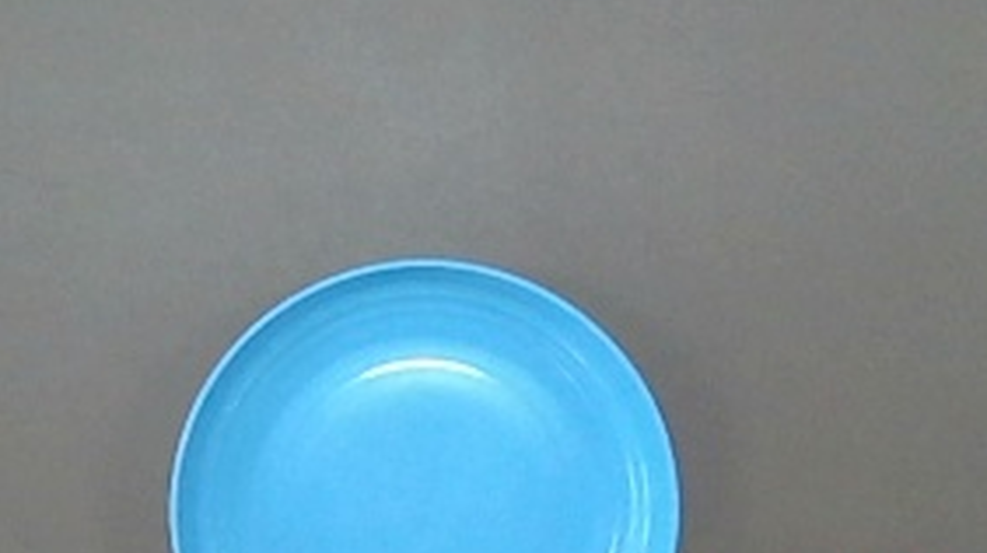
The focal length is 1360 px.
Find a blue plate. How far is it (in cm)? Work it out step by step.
Pixel: (428, 512)
Edge pixels: (169, 511), (680, 511)
Apparent span = 680 - 169 = 511 px
Real span: about 20.0 cm
Distance = focal length * real span / apparent span = 1360 * 20.0 / 511 = 53.2 cm
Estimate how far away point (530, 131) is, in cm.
54.4
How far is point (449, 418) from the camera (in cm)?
54.8
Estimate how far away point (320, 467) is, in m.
0.548
